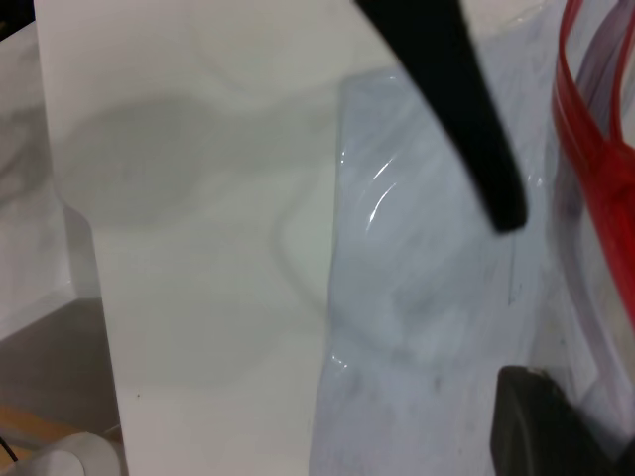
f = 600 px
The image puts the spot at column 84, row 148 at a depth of 49.9 cm.
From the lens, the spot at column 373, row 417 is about 31.1 cm away.
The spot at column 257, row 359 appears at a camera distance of 33.8 cm.
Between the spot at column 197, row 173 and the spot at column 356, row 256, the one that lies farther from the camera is the spot at column 197, row 173.
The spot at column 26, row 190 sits 86.0 cm from the camera.
